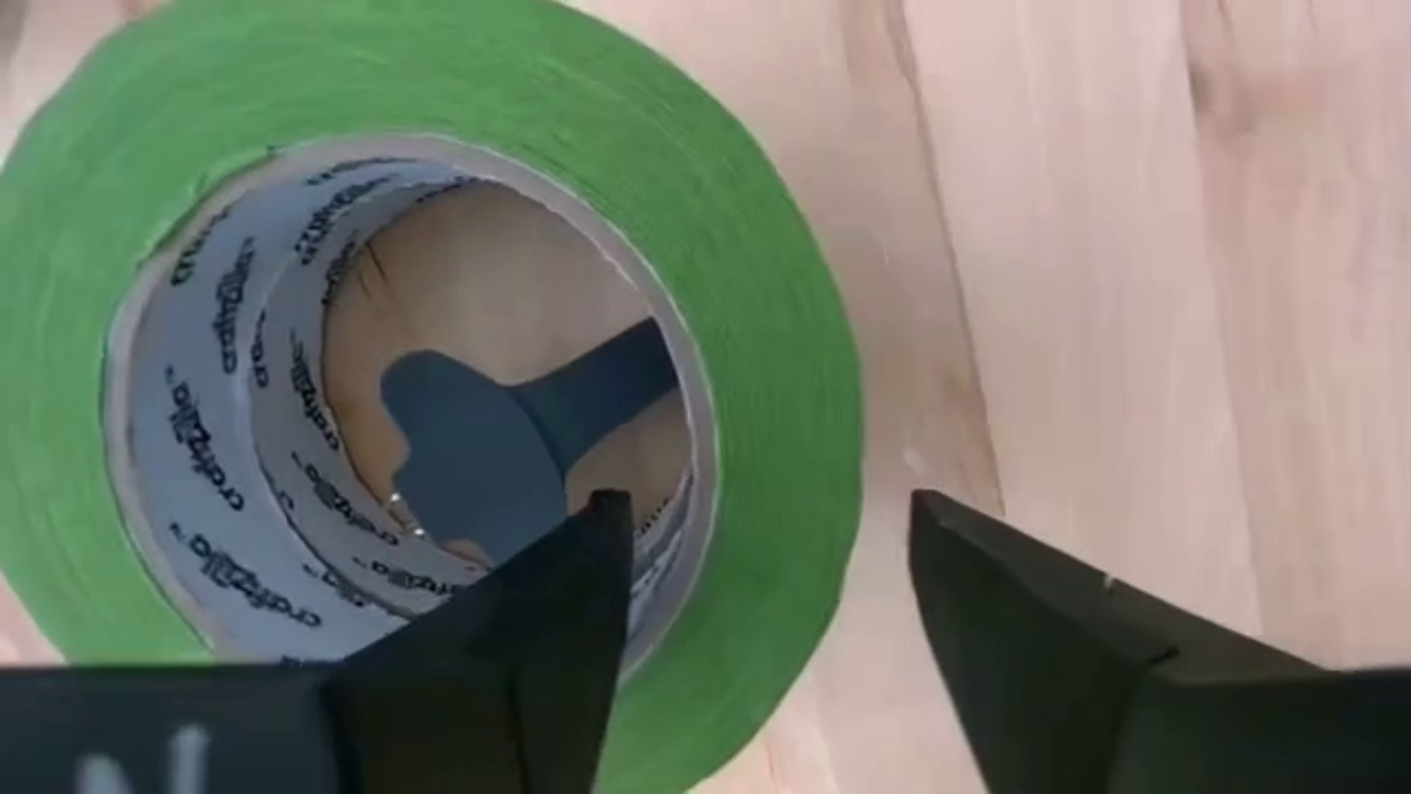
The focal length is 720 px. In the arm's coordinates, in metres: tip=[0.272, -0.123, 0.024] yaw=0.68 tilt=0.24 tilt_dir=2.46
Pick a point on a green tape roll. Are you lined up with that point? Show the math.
Green tape roll: at (419, 362)
Where the gripper would land: (777, 528)
Offset right in the picture ≈ -0.049 m
Offset up in the picture ≈ 0.025 m
Picture right, in the arm's axes = (cos(yaw), sin(yaw)) = (cos(0.68), sin(0.68)) = (0.778, 0.629)
Picture up, in the arm's axes = (-sin(yaw), cos(yaw)) = (-0.629, 0.778)
Move = offset right × picture right + offset up × picture up = -0.049 × (0.778, 0.629) + 0.025 × (-0.629, 0.778) = (-0.054, -0.011) m
New position = tip + move = (0.272, -0.123) + (-0.054, -0.011) = (0.218, -0.134) m
Length of the move = √((-0.054)² + (-0.011)²) = 0.055 m
Lined up (within 0.02 m)? 0.055 ≥ 0.02, so no
